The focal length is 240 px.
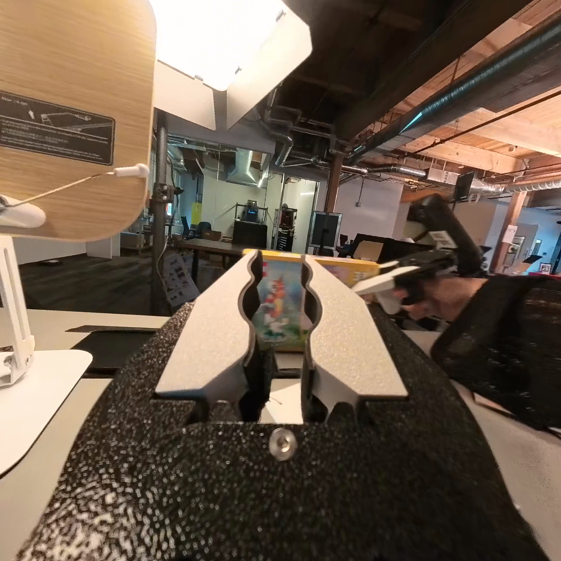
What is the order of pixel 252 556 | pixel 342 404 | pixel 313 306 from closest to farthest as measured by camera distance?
pixel 252 556, pixel 342 404, pixel 313 306

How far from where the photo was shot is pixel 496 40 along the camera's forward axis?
98.78 inches

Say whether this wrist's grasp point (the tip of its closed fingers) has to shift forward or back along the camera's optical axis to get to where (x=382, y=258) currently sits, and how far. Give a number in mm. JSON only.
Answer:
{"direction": "forward", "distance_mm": 1782}

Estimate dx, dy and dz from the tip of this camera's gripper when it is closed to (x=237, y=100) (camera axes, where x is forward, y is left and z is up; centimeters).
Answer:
(27.2, 7.7, 31.0)

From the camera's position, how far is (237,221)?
3123 millimetres

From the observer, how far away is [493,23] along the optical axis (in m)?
2.00

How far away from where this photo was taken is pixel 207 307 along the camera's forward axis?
92 millimetres

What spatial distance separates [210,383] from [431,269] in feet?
1.07

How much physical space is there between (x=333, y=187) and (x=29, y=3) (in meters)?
5.28

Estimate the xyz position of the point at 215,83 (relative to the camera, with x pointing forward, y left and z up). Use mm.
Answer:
(444, 122, 372)

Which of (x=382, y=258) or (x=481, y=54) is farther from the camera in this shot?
(x=481, y=54)

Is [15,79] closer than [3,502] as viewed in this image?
No

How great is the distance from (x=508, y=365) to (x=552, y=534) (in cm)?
17.9

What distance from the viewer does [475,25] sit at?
2065 millimetres

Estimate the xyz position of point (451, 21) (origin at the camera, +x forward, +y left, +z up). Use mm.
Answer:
(2254, -1636, 2478)

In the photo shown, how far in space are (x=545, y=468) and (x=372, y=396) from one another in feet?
0.97

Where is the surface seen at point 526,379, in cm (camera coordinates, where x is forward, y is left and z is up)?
(27.9, -29.2, -11.8)

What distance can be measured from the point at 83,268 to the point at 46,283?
3.111ft

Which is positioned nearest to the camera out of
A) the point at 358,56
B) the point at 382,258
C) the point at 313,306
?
the point at 313,306

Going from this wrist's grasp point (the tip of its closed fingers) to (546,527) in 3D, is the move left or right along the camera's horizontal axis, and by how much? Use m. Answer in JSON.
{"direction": "right", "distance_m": 0.185}

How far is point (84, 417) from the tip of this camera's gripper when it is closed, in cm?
21.6

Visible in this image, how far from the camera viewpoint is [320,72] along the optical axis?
3376 millimetres

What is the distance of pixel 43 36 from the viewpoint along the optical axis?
17.5 centimetres

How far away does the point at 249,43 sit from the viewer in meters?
0.35

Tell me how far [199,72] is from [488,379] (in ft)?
2.17

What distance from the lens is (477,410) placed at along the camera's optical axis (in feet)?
0.92
